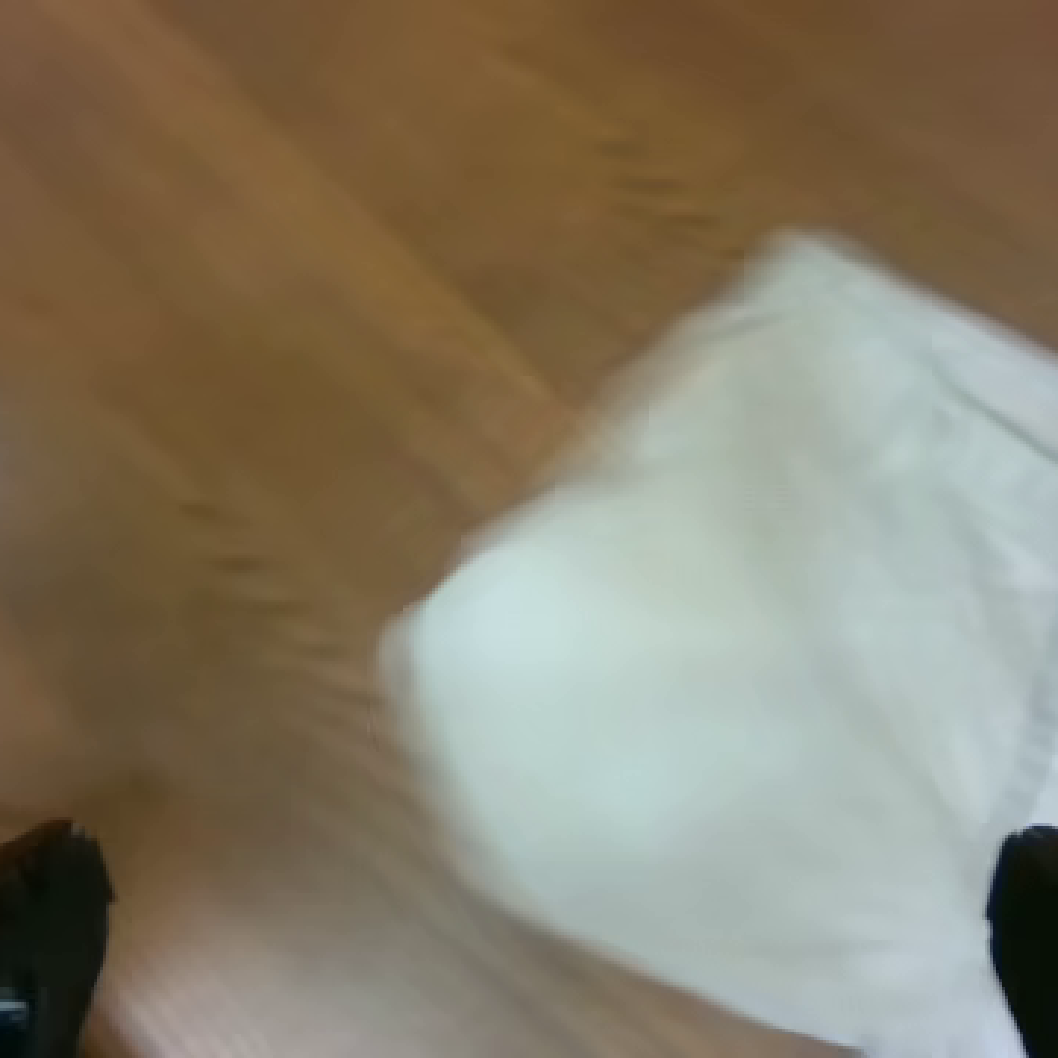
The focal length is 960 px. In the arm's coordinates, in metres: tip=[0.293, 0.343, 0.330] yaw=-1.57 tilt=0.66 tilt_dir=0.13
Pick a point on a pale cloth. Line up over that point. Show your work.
Pale cloth: at (912, 603)
Where the gripper would land: (621, 772)
Error right in the picture ≈ 0.130 m
Error up in the picture ≈ 0.075 m
Picture right, in the arm's axes = (cos(yaw), sin(yaw)) = (cos(-1.57), sin(-1.57)) = (0.001, -1.000)
Picture up, in the arm's axes = (-sin(yaw), cos(yaw)) = (1.000, 0.001)
Move = error right × picture right + error up × picture up = 0.130 × (0.001, -1.000) + 0.075 × (1.000, 0.001) = (0.075, -0.130) m
New position = tip + move = (0.293, 0.343) + (0.075, -0.130) = (0.368, 0.213) m
Length of the move = √(0.075² + (-0.130)²) = 0.150 m
Lined up before the move (within 0.02 m)? 0.150 ≥ 0.02, so no
